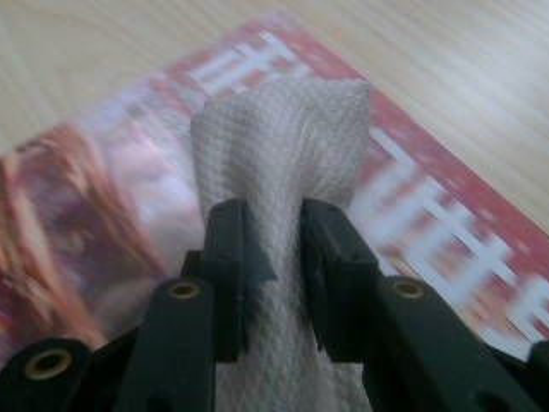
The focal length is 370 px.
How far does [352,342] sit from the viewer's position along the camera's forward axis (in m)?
0.073

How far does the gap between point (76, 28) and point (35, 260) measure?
0.106 metres

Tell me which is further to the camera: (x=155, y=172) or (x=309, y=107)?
(x=155, y=172)

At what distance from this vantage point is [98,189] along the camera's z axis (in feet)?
0.381

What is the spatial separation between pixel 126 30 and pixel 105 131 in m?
0.059

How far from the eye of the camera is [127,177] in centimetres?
11.9

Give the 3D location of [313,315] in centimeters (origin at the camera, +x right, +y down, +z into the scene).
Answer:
(0.8, 2.3, 7.9)

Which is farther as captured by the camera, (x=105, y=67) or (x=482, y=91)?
(x=482, y=91)

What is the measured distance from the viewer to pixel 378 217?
0.126 metres

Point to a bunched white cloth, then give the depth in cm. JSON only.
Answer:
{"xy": [278, 129], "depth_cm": 8.8}

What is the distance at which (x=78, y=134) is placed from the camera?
0.404ft

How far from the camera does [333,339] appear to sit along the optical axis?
72 millimetres

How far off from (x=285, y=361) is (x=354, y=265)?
0.96 inches

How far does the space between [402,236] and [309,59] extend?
0.078m

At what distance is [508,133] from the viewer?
0.160m

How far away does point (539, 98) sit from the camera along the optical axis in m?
0.171

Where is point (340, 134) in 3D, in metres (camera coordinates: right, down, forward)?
(0.017, -0.018, 0.098)

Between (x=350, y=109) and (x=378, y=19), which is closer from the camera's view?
(x=350, y=109)
